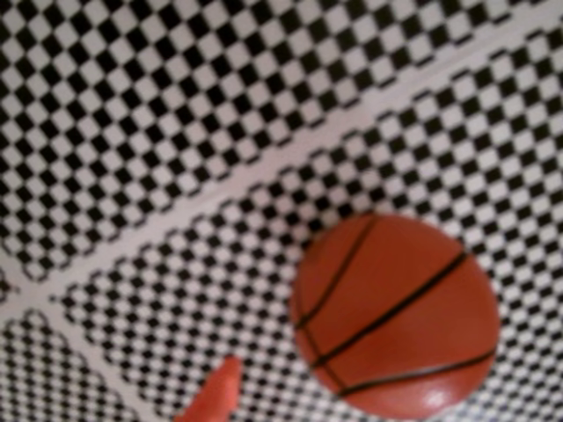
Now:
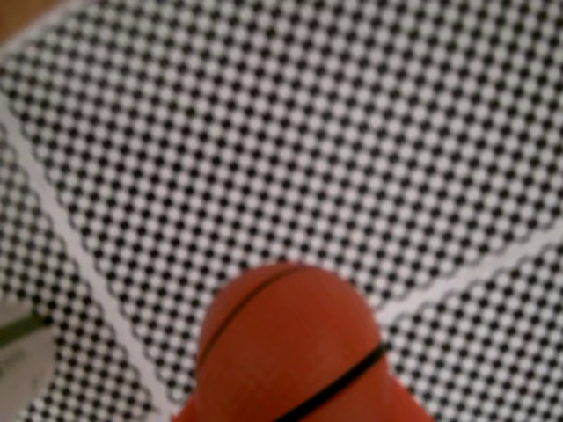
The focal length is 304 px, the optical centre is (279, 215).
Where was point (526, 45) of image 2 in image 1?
out of view
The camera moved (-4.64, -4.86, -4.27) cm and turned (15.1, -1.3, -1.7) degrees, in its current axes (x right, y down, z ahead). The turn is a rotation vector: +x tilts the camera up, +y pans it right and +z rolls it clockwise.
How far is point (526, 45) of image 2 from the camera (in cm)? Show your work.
In image 1: out of view, so can't triangulate
Depth by eye ≈ 14.0 cm
